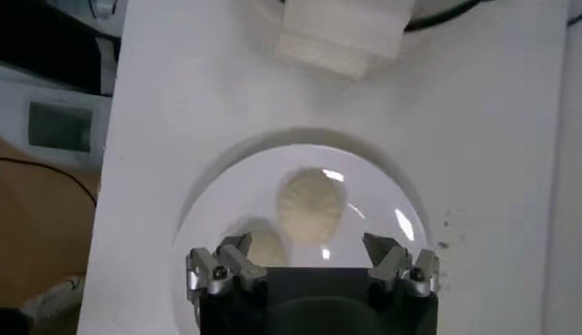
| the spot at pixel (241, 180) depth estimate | 347 mm. |
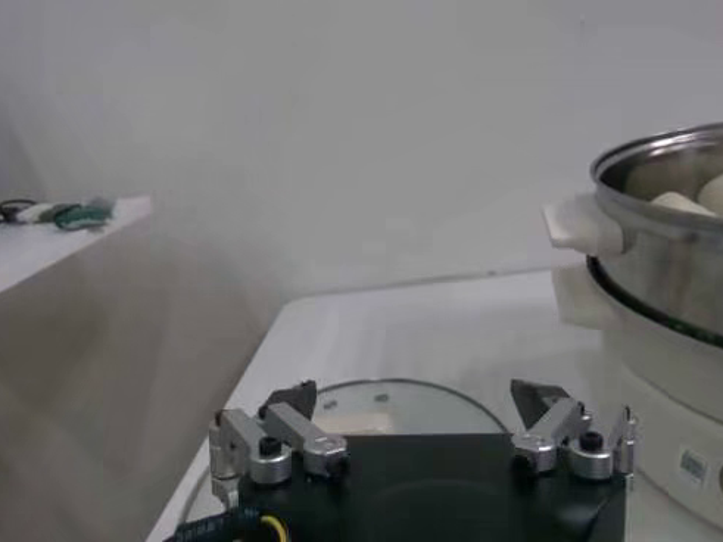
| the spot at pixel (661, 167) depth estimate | 413 mm. |
